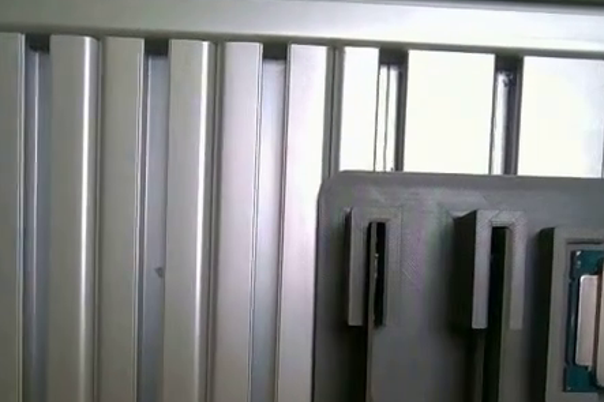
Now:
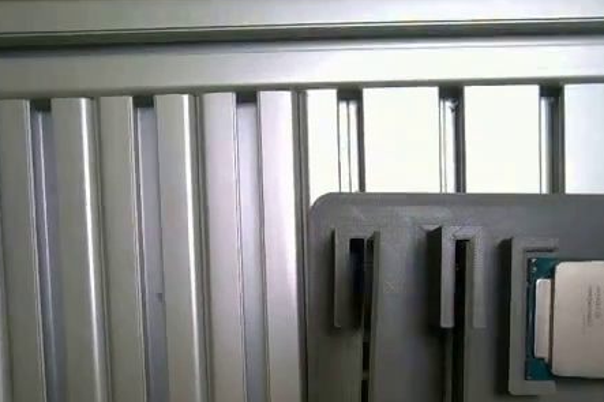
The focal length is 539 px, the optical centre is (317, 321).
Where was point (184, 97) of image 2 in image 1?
[204, 45]
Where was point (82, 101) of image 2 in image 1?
[86, 41]
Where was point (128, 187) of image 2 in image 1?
[132, 144]
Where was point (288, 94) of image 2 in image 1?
[323, 51]
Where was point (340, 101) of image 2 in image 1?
[381, 64]
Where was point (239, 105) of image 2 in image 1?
[266, 60]
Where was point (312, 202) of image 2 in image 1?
[341, 176]
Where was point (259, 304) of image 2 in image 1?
[272, 288]
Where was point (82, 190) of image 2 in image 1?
[79, 143]
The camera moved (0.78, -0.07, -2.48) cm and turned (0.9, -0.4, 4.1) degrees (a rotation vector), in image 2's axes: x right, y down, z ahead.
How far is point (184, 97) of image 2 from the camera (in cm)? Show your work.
Same point in image 1: (204, 45)
Lens distortion: small
With the camera's turn undone = (204, 45) rotated by (-0.9, 0.4, -4.1) degrees = (190, 65)
Shift in y = 65 - 97 = -32 px
Pixels from centre = 65 - 321 = -256 px
Depth = (focal length * move down - pixels from centre * move ahead) / shift = (539 * (-0.07) - (-256) * (-2.48)) / (-32) = (-37.73 - 634.88) / (-32) = -672.61 / (-32) = 21.0 cm
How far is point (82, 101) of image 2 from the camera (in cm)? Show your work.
Same point in image 1: (86, 41)
Lens distortion: small
With the camera's turn undone = (86, 41) rotated by (-0.9, 0.4, -4.1) degrees = (73, 69)
Shift in y = 69 - 101 = -32 px
Pixels from centre = 69 - 321 = -252 px
Depth = (focal length * move down - pixels from centre * move ahead) / shift = (539 * (-0.07) - (-252) * (-2.48)) / (-32) = (-37.73 - 624.96) / (-32) = -662.69 / (-32) = 20.7 cm
